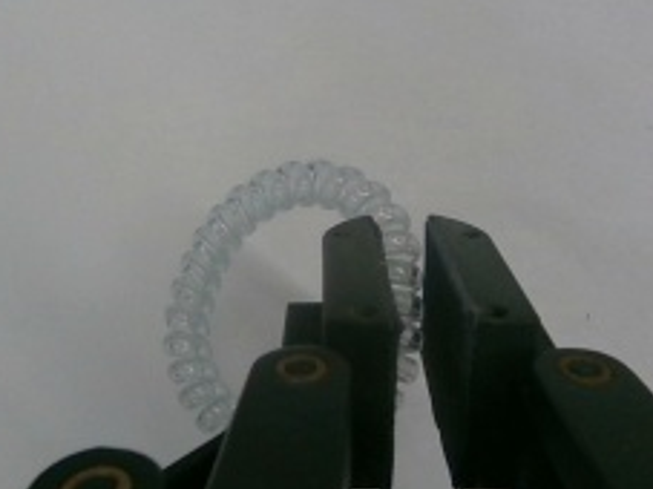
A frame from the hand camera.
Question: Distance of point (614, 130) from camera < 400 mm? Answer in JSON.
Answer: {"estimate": true}

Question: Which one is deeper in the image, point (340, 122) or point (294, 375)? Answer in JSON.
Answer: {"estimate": "point (340, 122)"}

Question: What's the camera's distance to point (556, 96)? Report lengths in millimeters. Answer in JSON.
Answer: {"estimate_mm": 190}

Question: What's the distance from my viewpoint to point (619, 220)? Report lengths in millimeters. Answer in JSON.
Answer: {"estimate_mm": 182}

